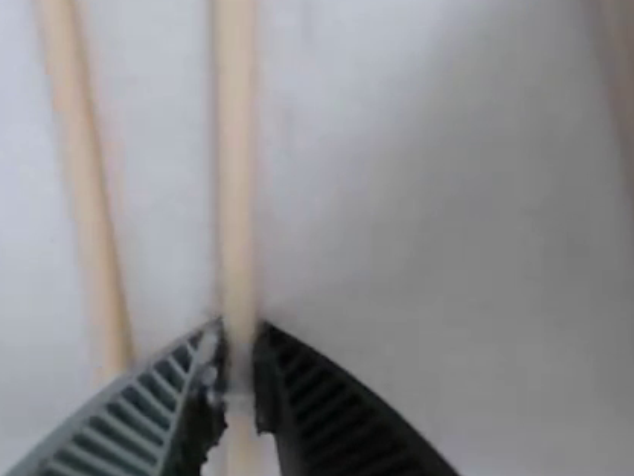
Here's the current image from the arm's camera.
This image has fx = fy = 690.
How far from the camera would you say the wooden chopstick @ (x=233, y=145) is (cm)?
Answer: Approx. 12.1 centimeters.
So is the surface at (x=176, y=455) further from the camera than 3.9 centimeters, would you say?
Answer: Yes.
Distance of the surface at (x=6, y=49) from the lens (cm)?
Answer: Approx. 11.6 centimeters.
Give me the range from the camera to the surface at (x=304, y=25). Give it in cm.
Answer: Approx. 11.6 centimeters.
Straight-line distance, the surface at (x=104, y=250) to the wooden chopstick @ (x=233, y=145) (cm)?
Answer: Approx. 3.2 centimeters.
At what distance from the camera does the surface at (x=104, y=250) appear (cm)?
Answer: Approx. 12.7 centimeters.
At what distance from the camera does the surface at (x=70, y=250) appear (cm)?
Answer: Approx. 12.7 centimeters.
